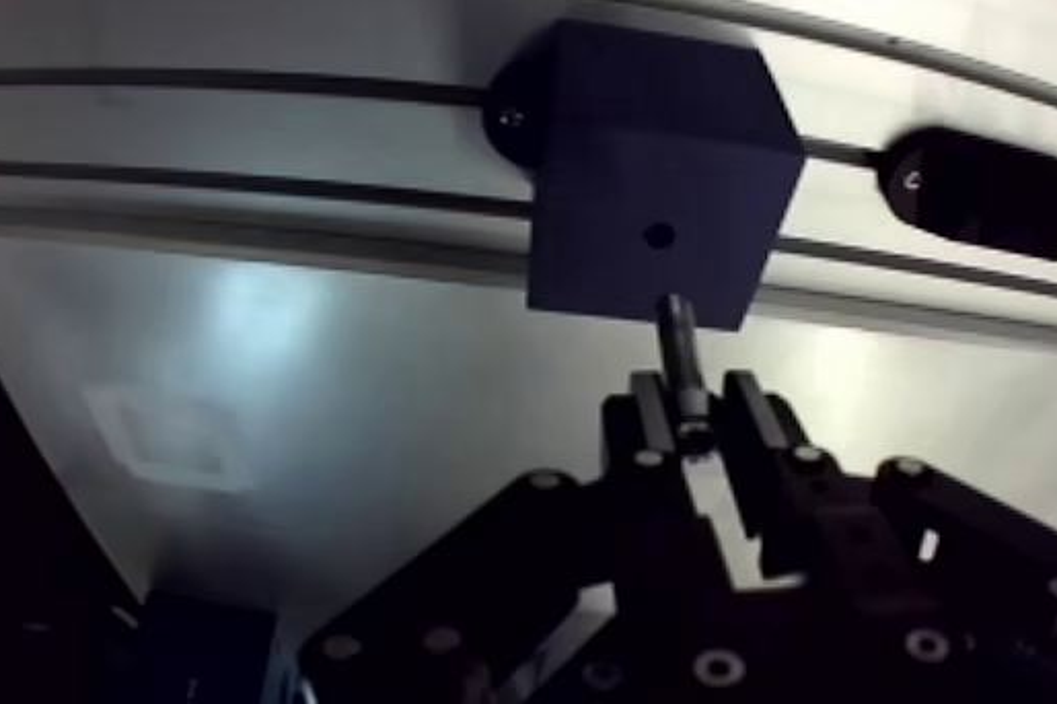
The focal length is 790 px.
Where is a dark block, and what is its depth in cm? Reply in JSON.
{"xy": [671, 167], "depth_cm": 22.3}
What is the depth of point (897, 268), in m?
0.339
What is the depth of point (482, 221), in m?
0.325
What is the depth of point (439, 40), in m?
0.266
